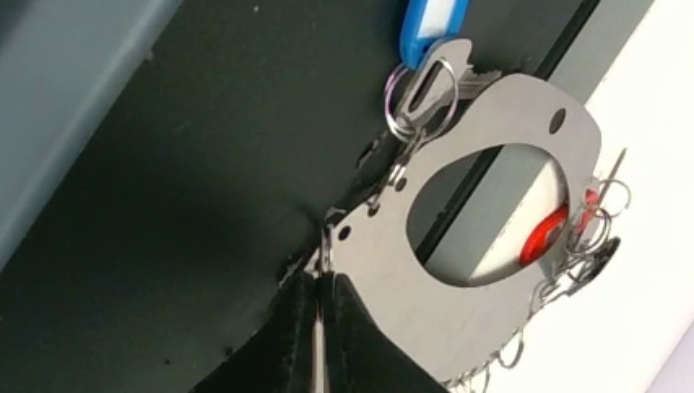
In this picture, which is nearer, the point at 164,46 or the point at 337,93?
the point at 164,46

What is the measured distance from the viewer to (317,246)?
0.17 meters

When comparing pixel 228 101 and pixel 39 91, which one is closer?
pixel 39 91

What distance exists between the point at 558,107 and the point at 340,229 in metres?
0.09

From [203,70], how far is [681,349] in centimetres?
85.8

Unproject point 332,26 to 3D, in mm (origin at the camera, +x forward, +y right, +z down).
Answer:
(139, -3, -34)

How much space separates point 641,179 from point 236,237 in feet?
0.89

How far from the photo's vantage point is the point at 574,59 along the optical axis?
0.25 metres

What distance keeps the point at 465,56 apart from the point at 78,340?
108 mm

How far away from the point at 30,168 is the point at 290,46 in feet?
0.17

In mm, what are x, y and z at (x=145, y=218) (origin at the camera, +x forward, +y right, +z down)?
(127, -37, 4)

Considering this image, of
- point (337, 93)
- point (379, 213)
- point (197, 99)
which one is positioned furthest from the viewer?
point (379, 213)

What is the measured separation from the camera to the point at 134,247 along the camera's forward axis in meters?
0.13

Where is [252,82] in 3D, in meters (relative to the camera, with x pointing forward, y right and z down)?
(0.131, -0.018, -0.021)

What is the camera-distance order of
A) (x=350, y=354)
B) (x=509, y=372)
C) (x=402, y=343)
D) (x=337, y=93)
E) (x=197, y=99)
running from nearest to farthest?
(x=350, y=354) < (x=197, y=99) < (x=337, y=93) < (x=402, y=343) < (x=509, y=372)

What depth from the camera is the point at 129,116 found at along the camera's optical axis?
11.4cm

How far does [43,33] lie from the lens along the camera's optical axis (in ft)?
0.32

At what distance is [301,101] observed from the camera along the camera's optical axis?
143 millimetres

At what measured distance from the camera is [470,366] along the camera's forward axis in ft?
0.92

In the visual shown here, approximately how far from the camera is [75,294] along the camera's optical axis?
4.86 inches

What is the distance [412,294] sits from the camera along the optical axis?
0.21 metres

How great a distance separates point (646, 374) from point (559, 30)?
2.022 ft

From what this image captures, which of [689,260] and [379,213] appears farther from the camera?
[689,260]
